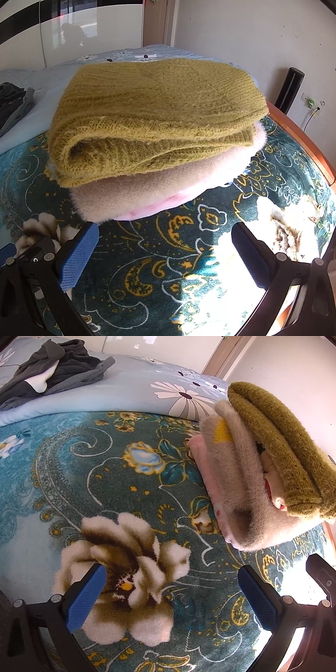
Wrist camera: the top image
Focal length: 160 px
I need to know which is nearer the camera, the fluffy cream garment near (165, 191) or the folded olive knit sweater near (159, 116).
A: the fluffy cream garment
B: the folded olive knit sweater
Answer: B
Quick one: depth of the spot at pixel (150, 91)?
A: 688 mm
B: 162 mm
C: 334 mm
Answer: B
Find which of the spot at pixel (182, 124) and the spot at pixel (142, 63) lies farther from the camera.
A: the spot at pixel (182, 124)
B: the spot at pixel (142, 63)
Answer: B
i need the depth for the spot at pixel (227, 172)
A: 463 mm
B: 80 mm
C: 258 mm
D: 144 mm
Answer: C
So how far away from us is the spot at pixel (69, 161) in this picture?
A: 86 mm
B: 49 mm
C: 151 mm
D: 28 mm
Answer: A
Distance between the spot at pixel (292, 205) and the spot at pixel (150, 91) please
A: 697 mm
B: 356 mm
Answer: B
